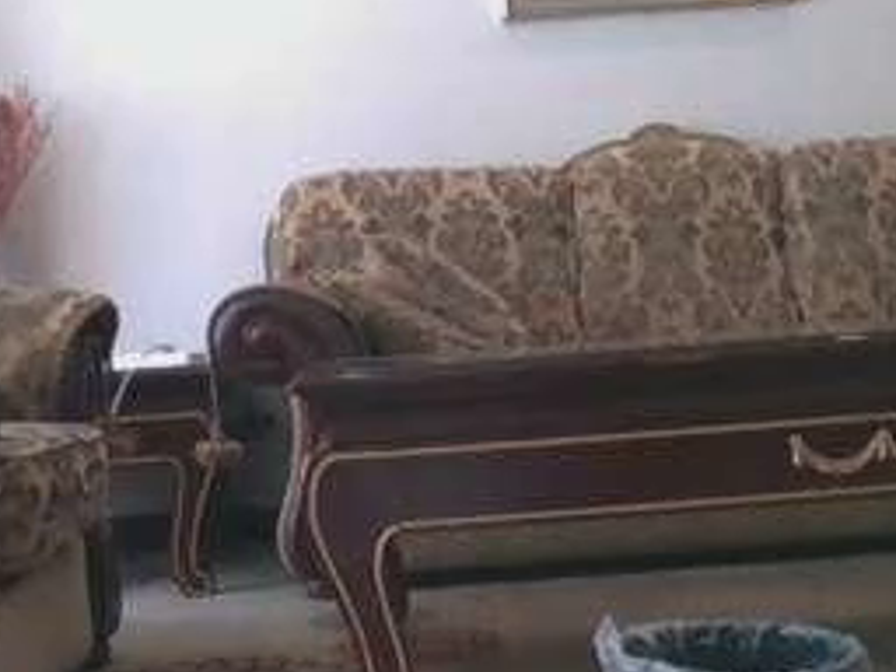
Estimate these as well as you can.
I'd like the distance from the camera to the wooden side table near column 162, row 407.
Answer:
294.7 cm
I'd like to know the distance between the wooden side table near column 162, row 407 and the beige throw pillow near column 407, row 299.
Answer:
57.4 cm
